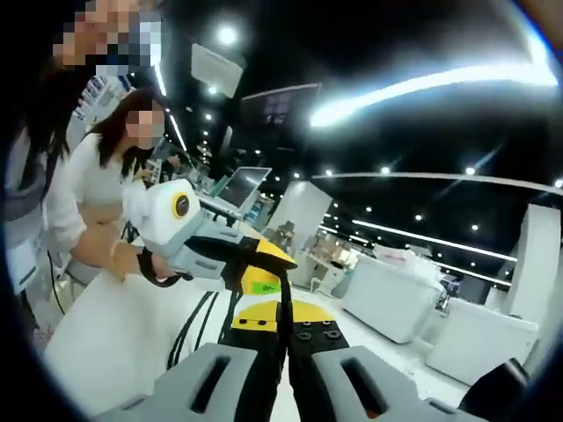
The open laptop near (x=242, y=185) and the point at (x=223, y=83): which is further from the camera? the point at (x=223, y=83)
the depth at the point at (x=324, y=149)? 384.2 centimeters
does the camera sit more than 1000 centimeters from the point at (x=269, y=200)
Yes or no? no
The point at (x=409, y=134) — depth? 215.9 centimeters
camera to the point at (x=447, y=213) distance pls 304.5 centimeters
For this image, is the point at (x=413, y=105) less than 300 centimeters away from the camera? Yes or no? yes
